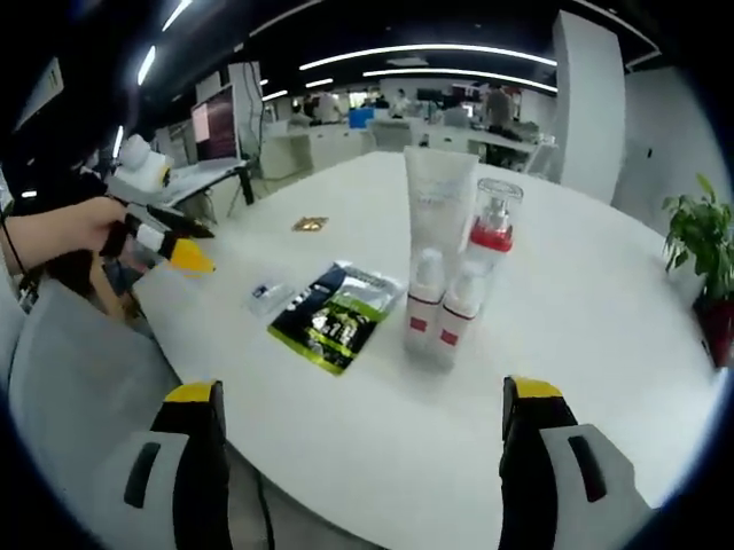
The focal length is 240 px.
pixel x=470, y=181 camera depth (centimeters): 16.8
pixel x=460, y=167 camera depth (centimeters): 16.5
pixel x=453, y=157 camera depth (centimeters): 16.4
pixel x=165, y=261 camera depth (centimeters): 44.9
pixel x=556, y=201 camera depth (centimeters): 58.1
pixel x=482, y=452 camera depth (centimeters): 15.0
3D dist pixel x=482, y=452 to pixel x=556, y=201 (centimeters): 78.9
